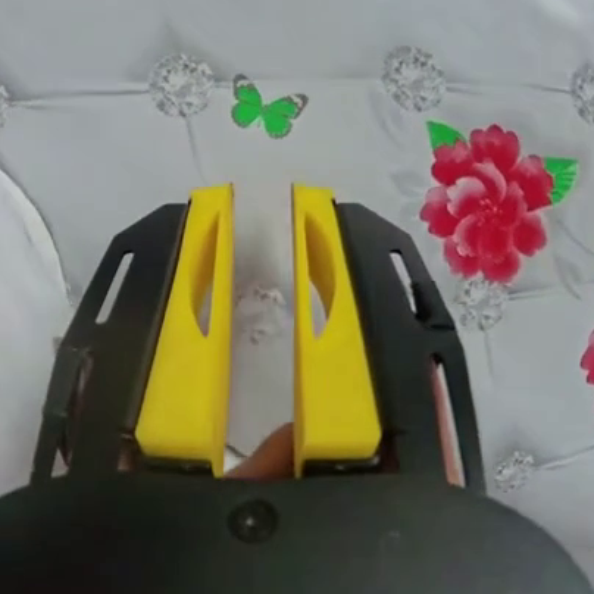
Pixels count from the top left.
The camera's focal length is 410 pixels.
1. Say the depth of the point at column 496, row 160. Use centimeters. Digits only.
18.9
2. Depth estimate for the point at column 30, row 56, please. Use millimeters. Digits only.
158
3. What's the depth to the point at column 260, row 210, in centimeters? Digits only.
18.7
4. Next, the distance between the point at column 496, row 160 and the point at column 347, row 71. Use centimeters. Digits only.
8.7
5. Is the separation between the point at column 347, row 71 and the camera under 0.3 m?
yes
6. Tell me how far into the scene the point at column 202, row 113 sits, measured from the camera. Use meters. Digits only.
0.174
